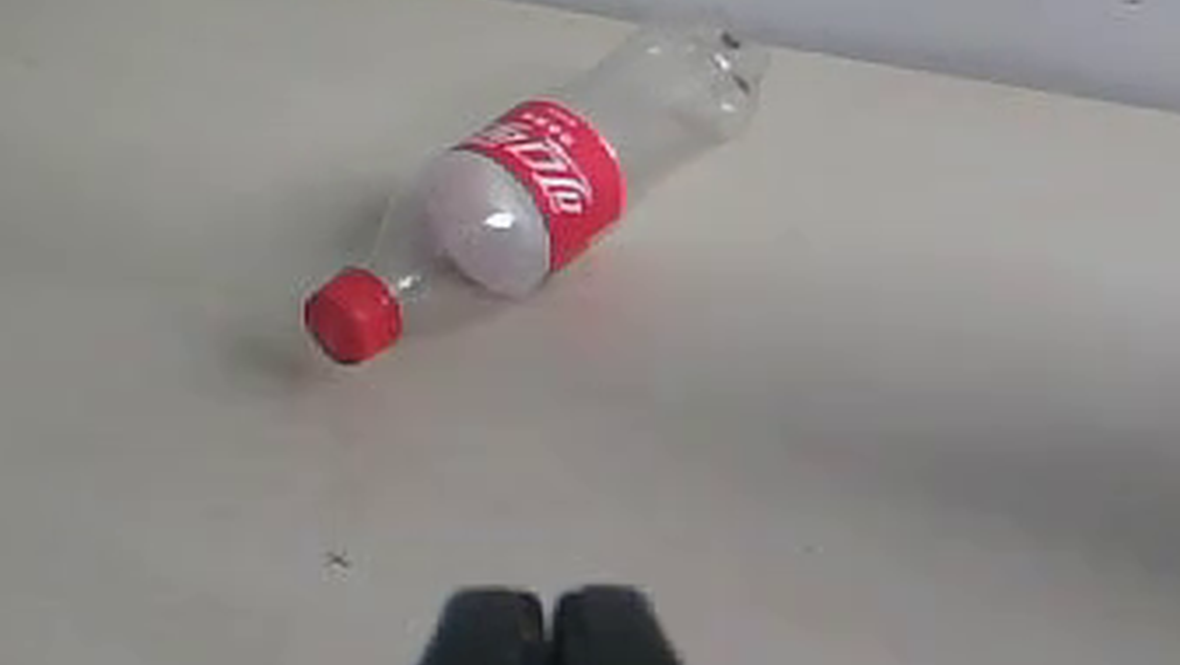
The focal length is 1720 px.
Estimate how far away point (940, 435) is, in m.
0.58
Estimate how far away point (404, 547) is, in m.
0.55
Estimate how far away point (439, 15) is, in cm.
87.2
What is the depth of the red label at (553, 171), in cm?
65.5
